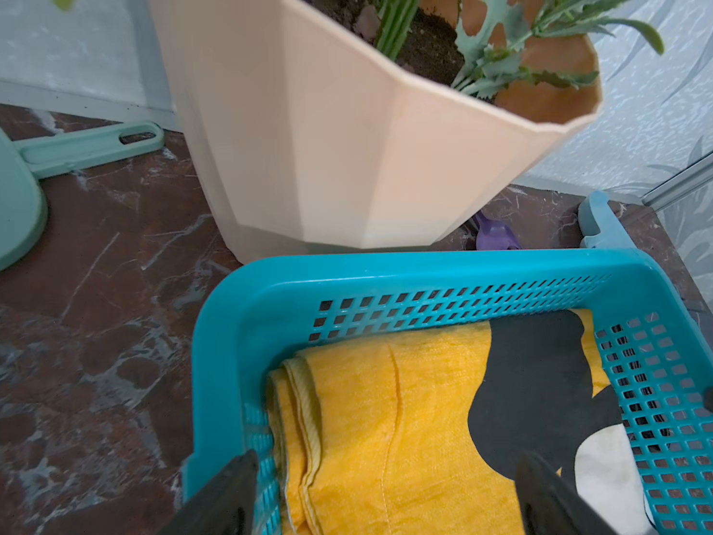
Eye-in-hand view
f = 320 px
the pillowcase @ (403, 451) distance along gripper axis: 6.7 cm
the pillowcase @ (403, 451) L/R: right
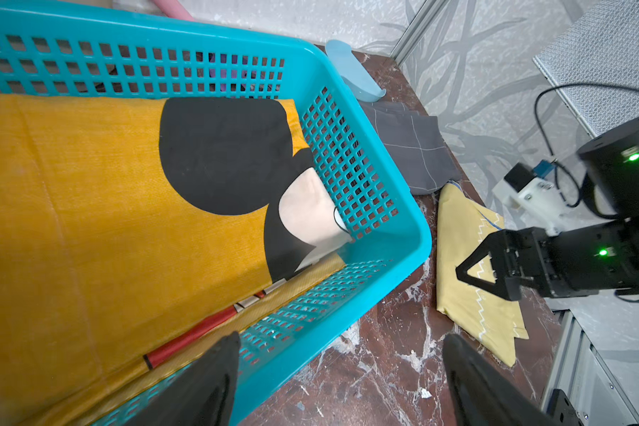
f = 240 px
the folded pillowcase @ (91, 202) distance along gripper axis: 10.1 cm
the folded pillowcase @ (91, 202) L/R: left
